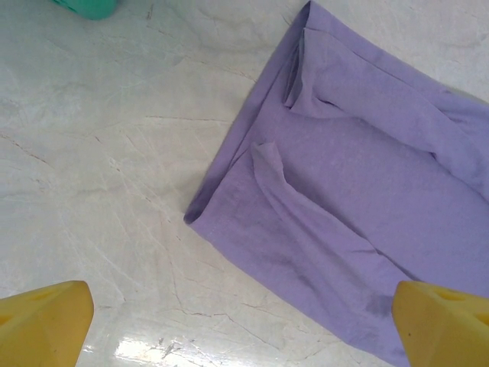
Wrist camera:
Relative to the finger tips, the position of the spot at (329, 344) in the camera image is lower.
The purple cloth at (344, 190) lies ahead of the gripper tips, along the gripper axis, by 18 centimeters.
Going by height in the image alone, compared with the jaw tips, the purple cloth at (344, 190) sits higher.
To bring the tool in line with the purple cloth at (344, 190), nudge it right.
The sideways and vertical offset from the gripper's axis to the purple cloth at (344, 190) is 10 centimeters right and 5 centimeters down.
